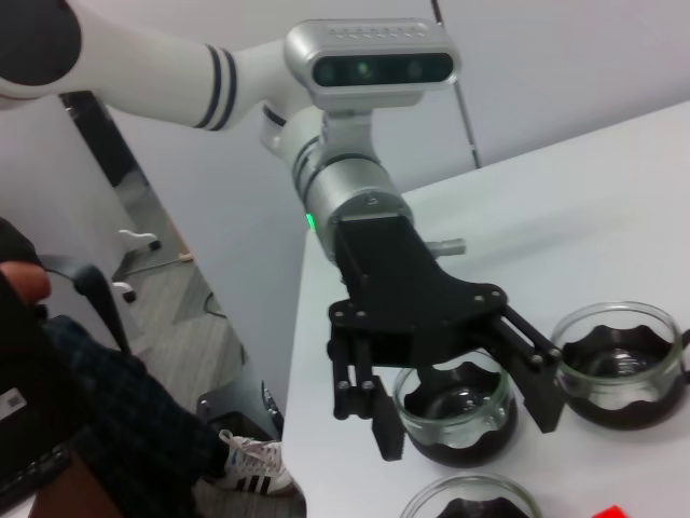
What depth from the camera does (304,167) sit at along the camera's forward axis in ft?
1.396

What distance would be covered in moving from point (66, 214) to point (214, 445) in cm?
143.7

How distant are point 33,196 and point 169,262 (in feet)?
2.053

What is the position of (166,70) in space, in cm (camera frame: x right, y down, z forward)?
(-11.6, -11.9, 41.1)

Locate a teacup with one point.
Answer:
(458, 409)

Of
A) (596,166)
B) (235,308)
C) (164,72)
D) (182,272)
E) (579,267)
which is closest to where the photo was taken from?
(164,72)

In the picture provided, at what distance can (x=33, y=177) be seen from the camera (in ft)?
7.229

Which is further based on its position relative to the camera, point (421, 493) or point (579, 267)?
point (579, 267)

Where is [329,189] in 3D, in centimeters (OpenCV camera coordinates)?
(-1.4, -4.4, 39.9)

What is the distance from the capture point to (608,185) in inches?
25.02

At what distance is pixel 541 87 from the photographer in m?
0.749

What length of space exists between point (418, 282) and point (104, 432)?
2.876 ft

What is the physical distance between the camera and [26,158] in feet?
7.185

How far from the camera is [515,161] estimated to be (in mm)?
750

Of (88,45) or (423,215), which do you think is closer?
(88,45)

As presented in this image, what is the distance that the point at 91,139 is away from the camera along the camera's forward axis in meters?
2.864

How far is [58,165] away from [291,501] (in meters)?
1.626

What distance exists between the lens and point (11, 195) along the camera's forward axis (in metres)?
2.048
